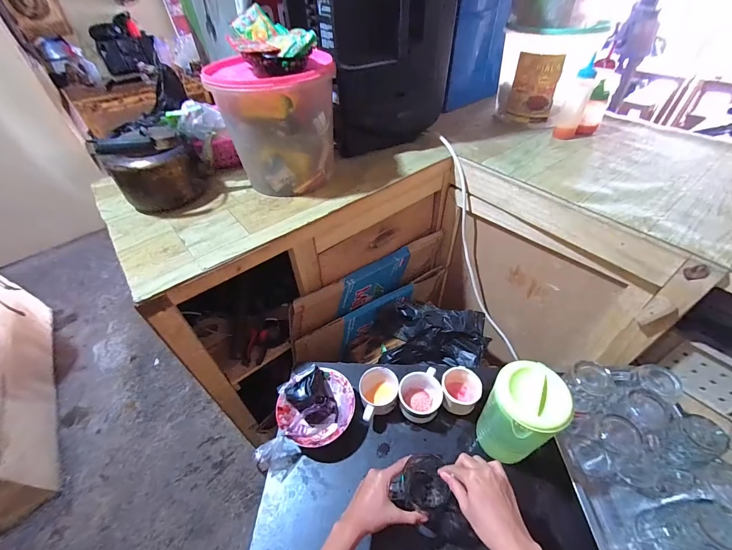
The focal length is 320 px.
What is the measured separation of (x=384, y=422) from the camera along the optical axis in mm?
660

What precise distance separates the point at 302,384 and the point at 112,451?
1.130 meters

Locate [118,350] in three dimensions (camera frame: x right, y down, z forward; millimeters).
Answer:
(-1208, 366, 1551)

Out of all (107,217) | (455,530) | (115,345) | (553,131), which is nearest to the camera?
(455,530)

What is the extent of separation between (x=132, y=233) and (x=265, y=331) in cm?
36.0

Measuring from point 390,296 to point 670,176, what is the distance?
2.313ft

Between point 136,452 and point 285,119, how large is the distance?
138.2 cm

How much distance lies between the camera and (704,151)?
78.4cm

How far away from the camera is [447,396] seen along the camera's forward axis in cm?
62.6

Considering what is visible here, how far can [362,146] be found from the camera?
84.2 cm

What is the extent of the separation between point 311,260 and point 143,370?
1278 millimetres

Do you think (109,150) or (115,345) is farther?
(115,345)

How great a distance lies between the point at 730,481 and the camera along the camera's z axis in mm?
465

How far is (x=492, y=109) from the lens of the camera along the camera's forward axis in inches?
38.79

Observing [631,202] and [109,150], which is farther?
[631,202]

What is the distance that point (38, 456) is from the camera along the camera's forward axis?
129.9cm

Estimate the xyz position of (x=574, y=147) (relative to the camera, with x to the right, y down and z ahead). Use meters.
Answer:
(0.555, -0.339, 0.844)

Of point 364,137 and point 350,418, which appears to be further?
point 364,137

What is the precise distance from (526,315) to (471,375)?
353mm

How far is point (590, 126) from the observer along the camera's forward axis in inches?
33.53

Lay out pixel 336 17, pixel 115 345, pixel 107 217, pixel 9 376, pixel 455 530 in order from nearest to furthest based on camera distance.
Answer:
1. pixel 455 530
2. pixel 336 17
3. pixel 107 217
4. pixel 9 376
5. pixel 115 345

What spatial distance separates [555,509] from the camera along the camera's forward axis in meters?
0.537

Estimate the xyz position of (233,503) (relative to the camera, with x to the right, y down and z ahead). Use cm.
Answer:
(-47.7, 82.1, 114.3)
